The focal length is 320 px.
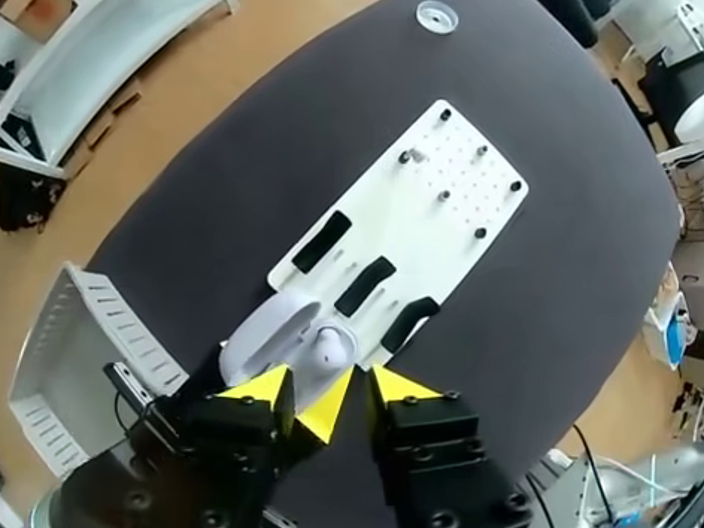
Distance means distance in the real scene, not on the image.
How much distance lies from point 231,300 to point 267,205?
113 millimetres

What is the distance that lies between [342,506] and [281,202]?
1.335ft

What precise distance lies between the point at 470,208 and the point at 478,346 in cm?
16.3

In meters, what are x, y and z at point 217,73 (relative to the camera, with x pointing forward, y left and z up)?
(1.043, 0.550, 0.785)

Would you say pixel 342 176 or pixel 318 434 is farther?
pixel 342 176

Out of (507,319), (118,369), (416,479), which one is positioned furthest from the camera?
(507,319)

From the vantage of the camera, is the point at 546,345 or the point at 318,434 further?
the point at 546,345

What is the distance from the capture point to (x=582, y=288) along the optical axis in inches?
14.21

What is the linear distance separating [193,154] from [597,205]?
560mm

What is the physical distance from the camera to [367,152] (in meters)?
0.34

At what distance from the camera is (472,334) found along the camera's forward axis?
347mm

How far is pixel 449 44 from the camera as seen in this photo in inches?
13.54

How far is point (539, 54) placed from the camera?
0.35 m

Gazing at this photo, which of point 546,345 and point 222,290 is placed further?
point 546,345

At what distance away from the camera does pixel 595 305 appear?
364 millimetres

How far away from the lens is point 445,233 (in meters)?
0.34

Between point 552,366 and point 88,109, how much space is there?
65.13 inches

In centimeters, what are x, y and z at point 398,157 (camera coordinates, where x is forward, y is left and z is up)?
(33.2, -5.2, 11.7)

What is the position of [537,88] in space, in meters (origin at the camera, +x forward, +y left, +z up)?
(0.354, -0.278, 0.256)

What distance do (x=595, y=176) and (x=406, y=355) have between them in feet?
1.28

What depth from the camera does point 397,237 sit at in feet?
1.10

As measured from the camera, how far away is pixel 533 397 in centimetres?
35.7

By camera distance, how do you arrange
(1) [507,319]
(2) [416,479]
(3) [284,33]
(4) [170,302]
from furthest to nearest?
1. (3) [284,33]
2. (1) [507,319]
3. (4) [170,302]
4. (2) [416,479]
